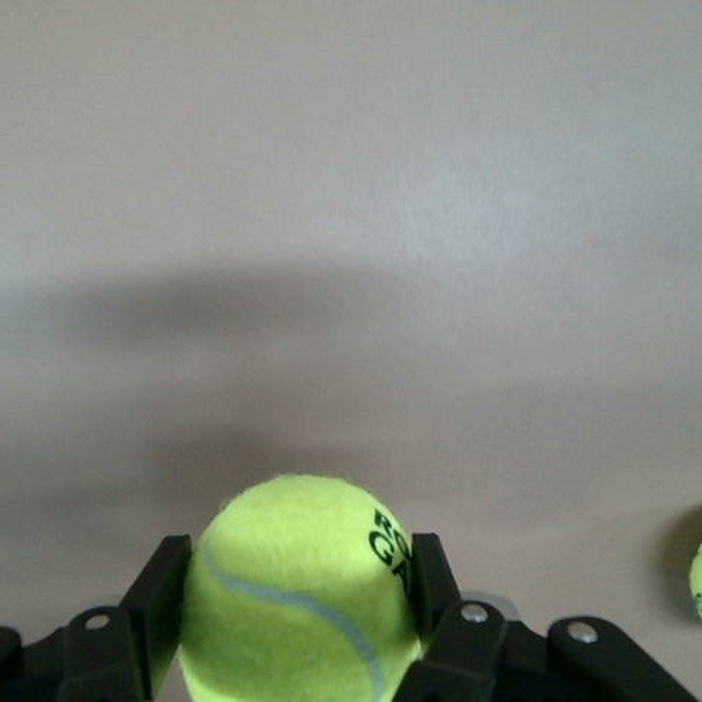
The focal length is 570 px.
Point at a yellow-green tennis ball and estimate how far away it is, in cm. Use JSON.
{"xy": [300, 585], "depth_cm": 12.2}
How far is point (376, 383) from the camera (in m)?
0.257
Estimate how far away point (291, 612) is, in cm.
11.9
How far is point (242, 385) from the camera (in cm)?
25.7
